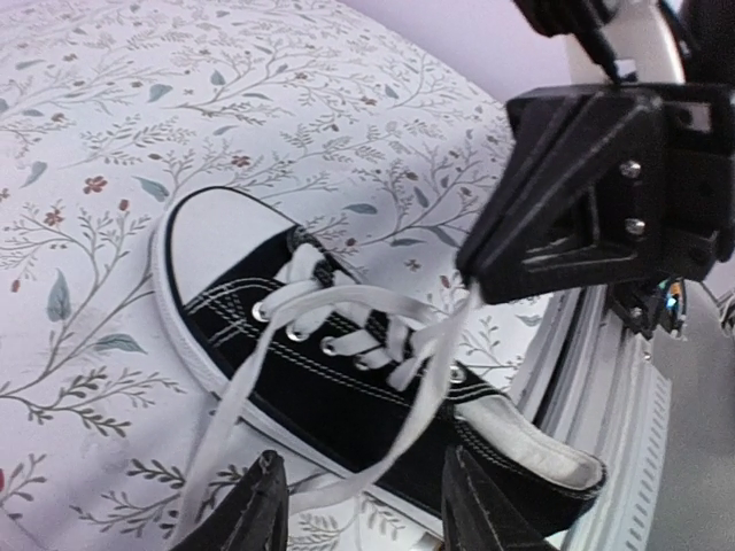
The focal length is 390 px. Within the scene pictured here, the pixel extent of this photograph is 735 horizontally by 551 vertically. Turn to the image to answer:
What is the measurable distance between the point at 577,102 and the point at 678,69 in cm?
4.4

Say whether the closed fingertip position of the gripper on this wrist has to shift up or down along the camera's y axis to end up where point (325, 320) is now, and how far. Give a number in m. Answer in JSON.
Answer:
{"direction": "up", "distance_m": 0.030}

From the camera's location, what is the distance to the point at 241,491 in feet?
0.232

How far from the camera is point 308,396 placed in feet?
0.514

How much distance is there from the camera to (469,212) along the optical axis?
0.325 m

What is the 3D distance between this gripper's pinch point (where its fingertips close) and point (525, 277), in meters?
0.069

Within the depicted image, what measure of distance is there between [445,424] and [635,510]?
0.196m

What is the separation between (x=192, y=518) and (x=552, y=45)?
661mm

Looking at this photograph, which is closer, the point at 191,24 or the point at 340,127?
the point at 340,127

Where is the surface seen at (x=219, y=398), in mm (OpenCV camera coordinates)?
(-63, 56, 157)

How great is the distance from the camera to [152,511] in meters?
0.126

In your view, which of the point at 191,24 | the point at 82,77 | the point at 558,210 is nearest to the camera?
the point at 558,210

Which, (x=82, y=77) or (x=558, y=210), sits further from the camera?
(x=82, y=77)

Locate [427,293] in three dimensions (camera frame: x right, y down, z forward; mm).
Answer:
(41, 15, 254)

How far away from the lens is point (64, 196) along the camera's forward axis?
191mm

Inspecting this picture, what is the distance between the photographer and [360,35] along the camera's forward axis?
50.6 cm

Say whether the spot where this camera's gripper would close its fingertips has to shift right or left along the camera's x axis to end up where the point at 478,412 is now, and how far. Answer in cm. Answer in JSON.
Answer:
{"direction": "right", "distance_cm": 5.1}

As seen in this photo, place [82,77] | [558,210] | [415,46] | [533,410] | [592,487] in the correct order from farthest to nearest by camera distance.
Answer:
[415,46], [82,77], [533,410], [592,487], [558,210]

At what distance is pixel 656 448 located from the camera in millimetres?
244

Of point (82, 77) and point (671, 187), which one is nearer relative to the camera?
point (671, 187)

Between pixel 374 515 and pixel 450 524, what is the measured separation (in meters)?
0.093

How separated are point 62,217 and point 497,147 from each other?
43.5 cm

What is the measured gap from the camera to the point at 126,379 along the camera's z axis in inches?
6.07

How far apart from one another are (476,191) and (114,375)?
1.054ft

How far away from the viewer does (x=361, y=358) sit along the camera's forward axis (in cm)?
16.4

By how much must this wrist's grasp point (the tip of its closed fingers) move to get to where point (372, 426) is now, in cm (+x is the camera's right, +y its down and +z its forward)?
(0.3, 1.5, 6.5)

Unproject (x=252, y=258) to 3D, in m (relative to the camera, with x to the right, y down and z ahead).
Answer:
(-0.050, -0.005, 0.169)
